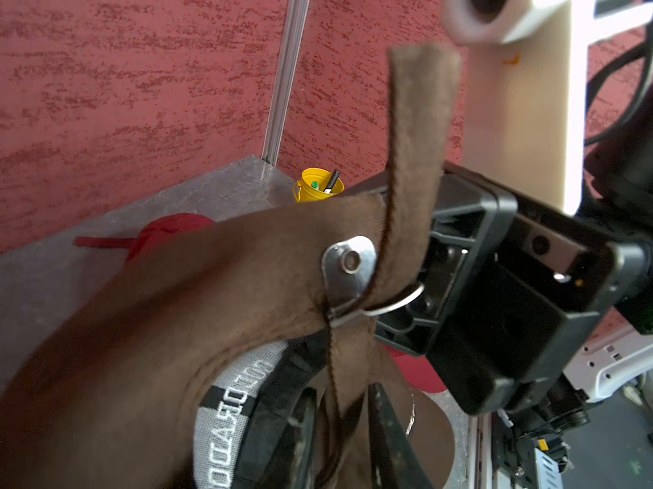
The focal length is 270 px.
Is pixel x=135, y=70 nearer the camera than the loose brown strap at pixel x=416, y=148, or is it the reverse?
the loose brown strap at pixel x=416, y=148
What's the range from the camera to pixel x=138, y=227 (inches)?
20.1 inches
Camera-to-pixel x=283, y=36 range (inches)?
25.9 inches
